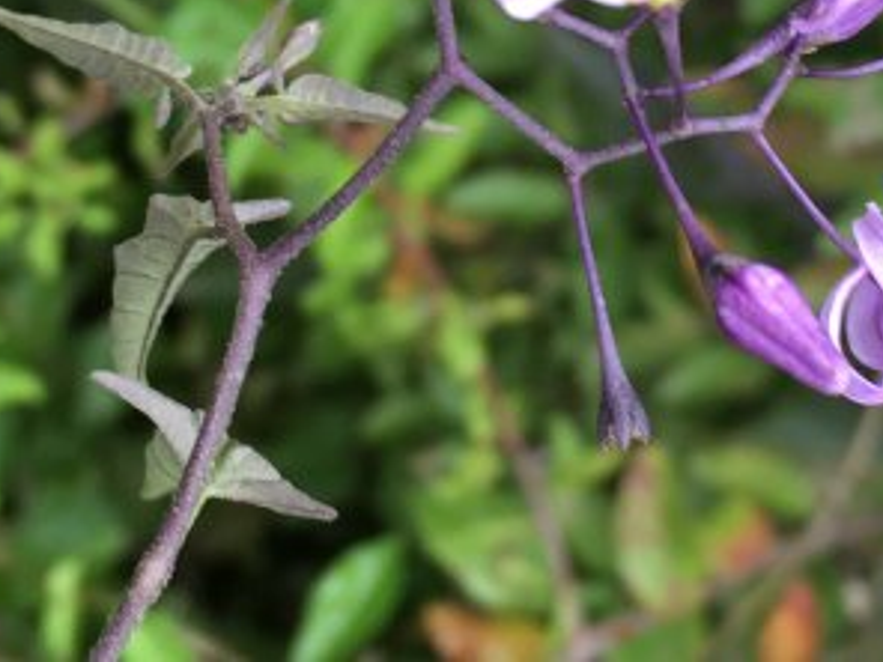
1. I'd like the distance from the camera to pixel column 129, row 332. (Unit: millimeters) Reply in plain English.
Its depth is about 152 millimetres.
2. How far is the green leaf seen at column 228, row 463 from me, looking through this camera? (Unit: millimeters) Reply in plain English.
150 millimetres, roughly.
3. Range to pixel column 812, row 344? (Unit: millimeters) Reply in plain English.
Depth: 146 millimetres.
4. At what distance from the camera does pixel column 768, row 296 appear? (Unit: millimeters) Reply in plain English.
148 millimetres from the camera.
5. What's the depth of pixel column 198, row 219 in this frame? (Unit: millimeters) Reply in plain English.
150 millimetres or so.
